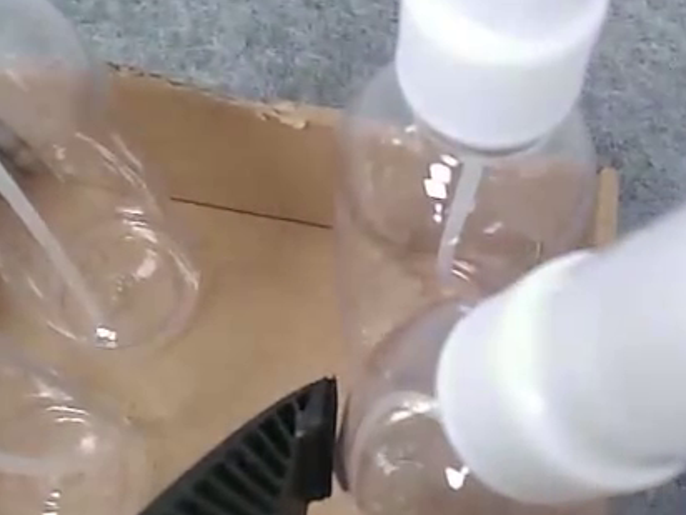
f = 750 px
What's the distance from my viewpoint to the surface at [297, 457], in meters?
approximately 0.114 m
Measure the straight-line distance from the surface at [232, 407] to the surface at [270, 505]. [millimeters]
approximately 154 mm
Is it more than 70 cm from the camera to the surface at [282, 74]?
no
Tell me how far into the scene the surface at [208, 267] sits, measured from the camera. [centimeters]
approximately 27.5 cm
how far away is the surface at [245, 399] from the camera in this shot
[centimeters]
approximately 25.6 cm
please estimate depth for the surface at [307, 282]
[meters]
approximately 0.272 m
